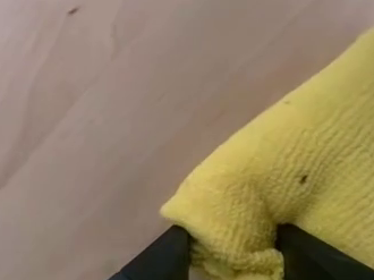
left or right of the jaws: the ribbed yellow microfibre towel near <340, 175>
right

